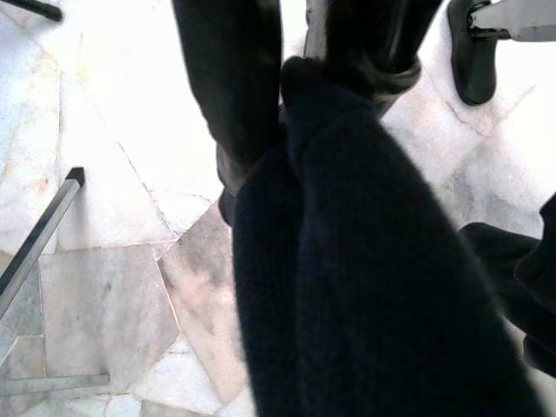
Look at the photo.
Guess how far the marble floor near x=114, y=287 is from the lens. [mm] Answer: 710 mm
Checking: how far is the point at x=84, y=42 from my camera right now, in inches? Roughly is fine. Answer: 25 in
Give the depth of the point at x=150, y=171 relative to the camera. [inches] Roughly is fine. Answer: 27 in
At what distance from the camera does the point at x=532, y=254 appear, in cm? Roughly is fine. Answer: 33 cm
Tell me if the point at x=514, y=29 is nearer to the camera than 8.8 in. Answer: no
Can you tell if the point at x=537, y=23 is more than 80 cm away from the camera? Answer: no
